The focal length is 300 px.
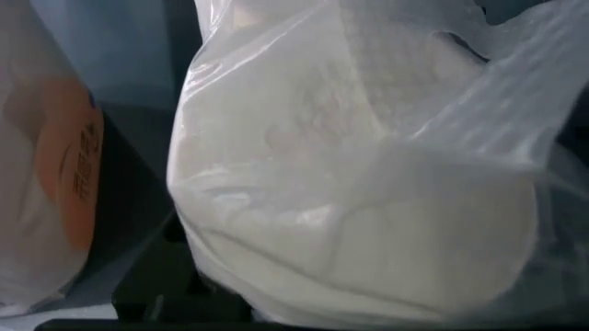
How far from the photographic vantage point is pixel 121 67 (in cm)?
26.3

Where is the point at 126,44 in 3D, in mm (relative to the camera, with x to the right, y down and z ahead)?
(-152, -113, 277)

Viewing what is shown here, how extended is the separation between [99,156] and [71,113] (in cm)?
5.0

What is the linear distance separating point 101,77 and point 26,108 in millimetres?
112

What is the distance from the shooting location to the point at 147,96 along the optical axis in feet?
0.831

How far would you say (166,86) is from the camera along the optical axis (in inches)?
10.28

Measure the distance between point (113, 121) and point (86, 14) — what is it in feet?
0.437

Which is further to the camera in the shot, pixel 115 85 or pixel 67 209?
pixel 115 85

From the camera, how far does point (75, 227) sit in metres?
0.198

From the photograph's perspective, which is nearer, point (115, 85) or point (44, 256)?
point (44, 256)

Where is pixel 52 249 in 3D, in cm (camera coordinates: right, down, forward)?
(-14.2, 4.9, 18.0)

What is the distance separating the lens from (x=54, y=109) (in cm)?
18.1

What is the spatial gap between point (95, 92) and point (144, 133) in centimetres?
6.0

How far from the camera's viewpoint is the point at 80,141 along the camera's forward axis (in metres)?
0.210

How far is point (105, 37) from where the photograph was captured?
277 millimetres

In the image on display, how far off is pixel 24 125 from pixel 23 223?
5.1 cm

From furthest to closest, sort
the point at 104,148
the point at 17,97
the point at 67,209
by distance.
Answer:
1. the point at 104,148
2. the point at 67,209
3. the point at 17,97

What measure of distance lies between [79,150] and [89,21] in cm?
15.3

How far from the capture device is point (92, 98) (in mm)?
236

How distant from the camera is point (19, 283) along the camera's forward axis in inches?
6.55

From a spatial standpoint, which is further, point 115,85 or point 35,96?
point 115,85

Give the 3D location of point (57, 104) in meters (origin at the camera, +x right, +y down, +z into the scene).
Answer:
(-0.142, -0.038, 0.183)

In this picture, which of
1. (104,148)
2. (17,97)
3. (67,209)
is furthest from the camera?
(104,148)
